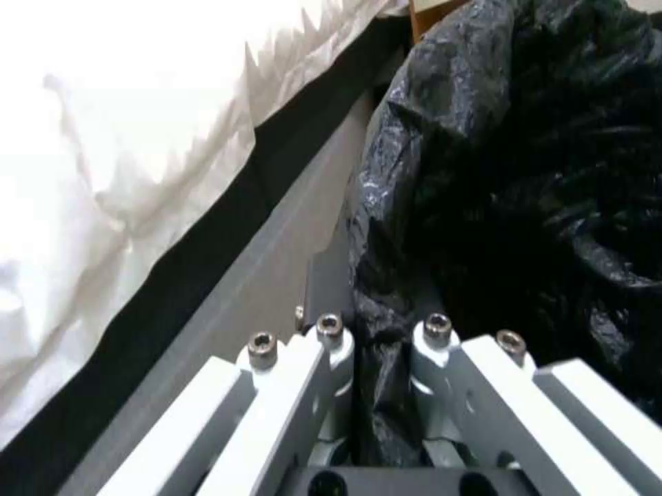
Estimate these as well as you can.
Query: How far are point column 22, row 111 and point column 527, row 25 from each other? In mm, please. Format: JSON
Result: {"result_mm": 376}
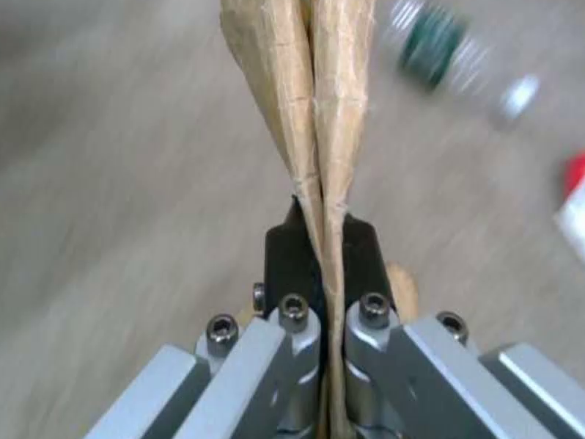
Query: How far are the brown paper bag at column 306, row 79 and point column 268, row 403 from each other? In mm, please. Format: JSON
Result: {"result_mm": 78}
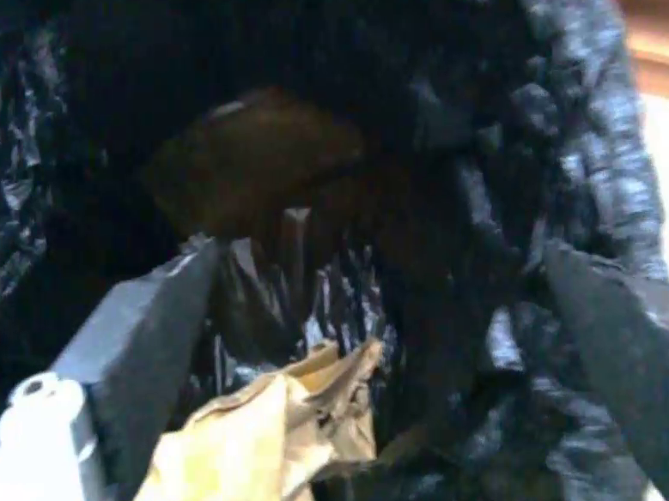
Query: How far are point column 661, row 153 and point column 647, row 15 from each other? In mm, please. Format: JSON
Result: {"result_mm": 387}
